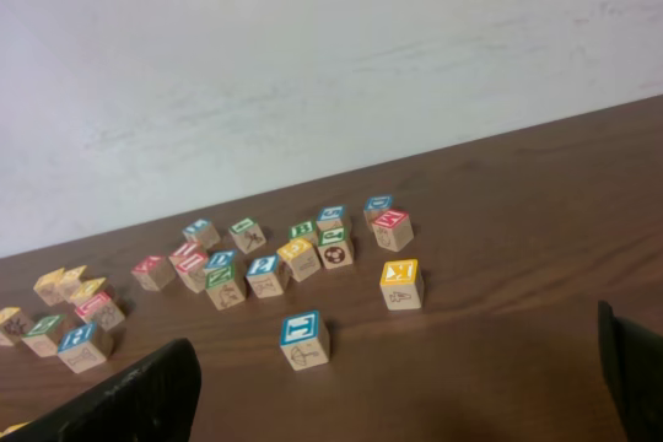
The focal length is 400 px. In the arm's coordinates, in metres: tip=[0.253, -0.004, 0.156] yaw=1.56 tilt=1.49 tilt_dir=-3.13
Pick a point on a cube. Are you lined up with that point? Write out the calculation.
Cube: at (87, 343)
Where the gripper would land, going straight down: below the image
Error right in the image: about -0.322 m
Error up in the image: about 0.195 m
Image right, in the arm's axes = (cos(yaw), sin(yaw)) = (cos(1.56), sin(1.56)) = (0.011, 1.000)
Image up, in the arm's axes = (-sin(yaw), cos(yaw)) = (-1.000, 0.011)
Move = error right * image right + error up * image up = -0.322 * (0.011, 1.000) + 0.195 * (-1.000, 0.011) = (-0.199, -0.320) m
Target = tip + move = (0.253, -0.004) + (-0.199, -0.320) = (0.054, -0.324) m
Distance to move = sqrt((-0.199)^2 + (-0.320)^2) = 0.377 m
Lined up (within 0.02 m)? 0.377 >= 0.02, so no
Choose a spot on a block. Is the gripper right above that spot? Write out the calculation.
Block: at (306, 344)
Where the gripper would land, going straight down: below the image
Error right in the image: about -0.097 m
Error up in the image: about 0.150 m
Image right, in the arm's axes = (cos(yaw), sin(yaw)) = (cos(1.56), sin(1.56)) = (0.011, 1.000)
Image up, in the arm's axes = (-sin(yaw), cos(yaw)) = (-1.000, 0.011)
Move = error right * image right + error up * image up = -0.097 * (0.011, 1.000) + 0.150 * (-1.000, 0.011) = (-0.151, -0.095) m
Target = tip + move = (0.253, -0.004) + (-0.151, -0.095) = (0.102, -0.099) m
Distance to move = sqrt((-0.151)^2 + (-0.095)^2) = 0.178 m
Lined up (within 0.02 m)? 0.178 >= 0.02, so no
